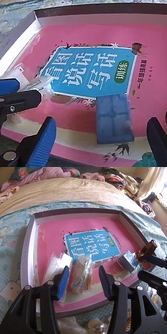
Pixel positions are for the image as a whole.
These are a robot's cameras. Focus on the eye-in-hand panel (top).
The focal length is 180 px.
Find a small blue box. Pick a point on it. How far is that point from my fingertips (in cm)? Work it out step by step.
Where the fingertips would meet: pixel (102, 125), depth ~ 12.9 cm
Small blue box: pixel (114, 119), depth ~ 14.5 cm
Ahead = object depth - fingertip depth = 14.5 - 12.9 = 1.6 cm
Right of the fingertips ~ 0.9 cm
Down from the fingertips ~ -0.1 cm
Straight-line distance = sqrt(ahead**2 + right**2 + down**2) = sqrt(1.6**2 + 0.9**2 + (-0.1)**2) = 1.8 cm
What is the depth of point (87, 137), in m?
0.164
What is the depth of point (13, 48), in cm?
27.4
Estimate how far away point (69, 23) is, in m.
0.305
